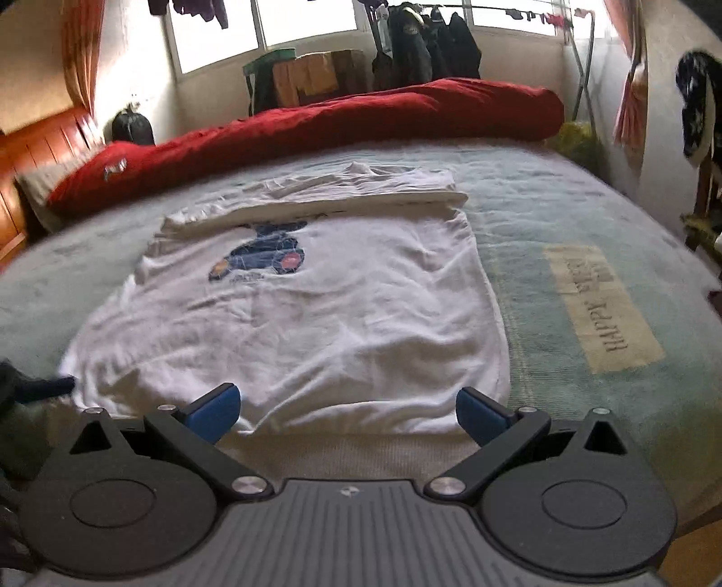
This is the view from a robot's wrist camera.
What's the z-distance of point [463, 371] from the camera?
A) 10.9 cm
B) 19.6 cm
B) 19.6 cm
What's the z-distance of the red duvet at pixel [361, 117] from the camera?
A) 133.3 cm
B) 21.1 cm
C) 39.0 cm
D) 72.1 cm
D) 72.1 cm
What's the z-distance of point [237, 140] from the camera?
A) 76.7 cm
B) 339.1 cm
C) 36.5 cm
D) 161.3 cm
A) 76.7 cm
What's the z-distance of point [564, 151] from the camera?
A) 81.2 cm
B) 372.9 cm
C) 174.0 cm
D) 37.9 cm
C) 174.0 cm
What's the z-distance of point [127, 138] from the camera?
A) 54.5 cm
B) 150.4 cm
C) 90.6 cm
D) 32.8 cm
B) 150.4 cm
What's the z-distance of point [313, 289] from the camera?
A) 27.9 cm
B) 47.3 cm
A) 27.9 cm
